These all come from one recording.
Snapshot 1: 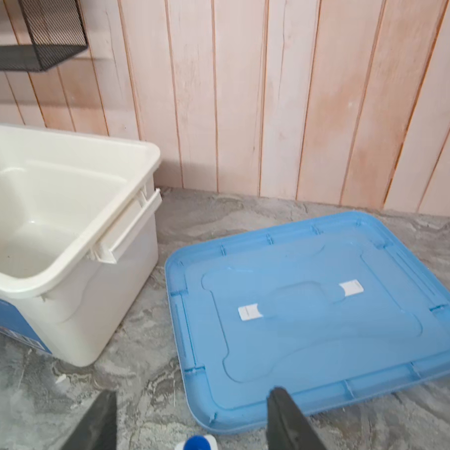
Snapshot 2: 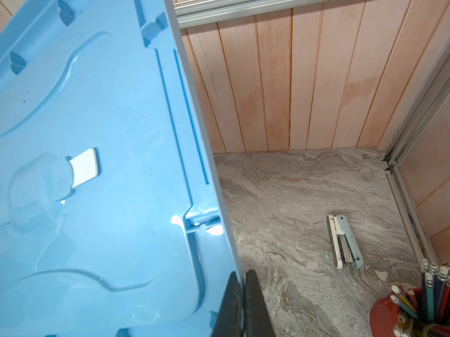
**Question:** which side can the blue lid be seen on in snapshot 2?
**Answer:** left

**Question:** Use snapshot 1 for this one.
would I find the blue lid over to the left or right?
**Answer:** right

